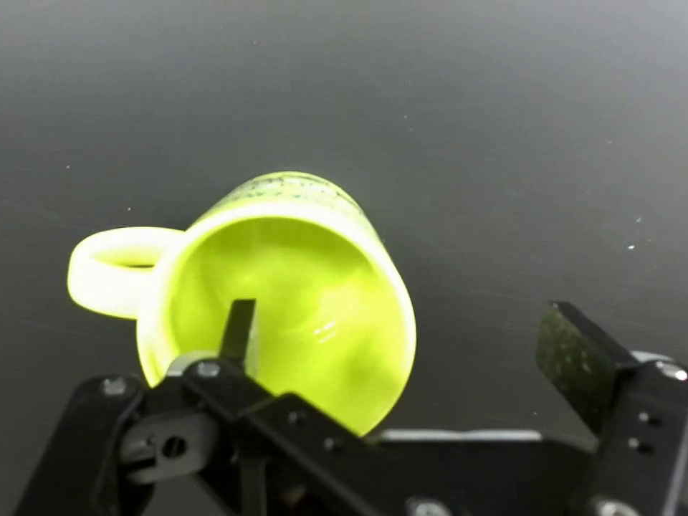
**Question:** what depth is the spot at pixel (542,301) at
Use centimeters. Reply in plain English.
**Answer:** From the viewpoint of this photo, the spot at pixel (542,301) is 26.4 cm away.

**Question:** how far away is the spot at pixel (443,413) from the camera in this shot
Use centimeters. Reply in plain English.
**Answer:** Looking through the camera, the spot at pixel (443,413) is about 27.9 cm away.

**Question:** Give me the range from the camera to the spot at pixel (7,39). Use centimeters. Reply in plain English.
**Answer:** The scene depth at the spot at pixel (7,39) is 21.7 cm.

